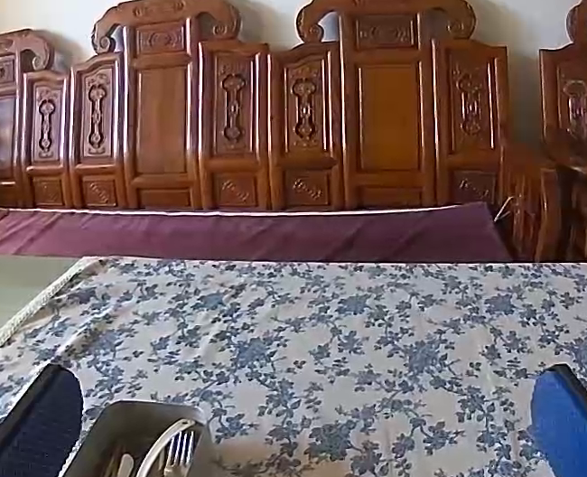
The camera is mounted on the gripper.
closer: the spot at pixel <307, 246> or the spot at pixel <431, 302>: the spot at pixel <431, 302>
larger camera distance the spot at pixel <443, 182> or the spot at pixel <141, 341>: the spot at pixel <443, 182>
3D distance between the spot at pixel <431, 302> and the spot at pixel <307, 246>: 560 millimeters
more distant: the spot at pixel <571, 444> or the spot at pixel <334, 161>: the spot at pixel <334, 161>
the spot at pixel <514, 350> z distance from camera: 696 millimeters
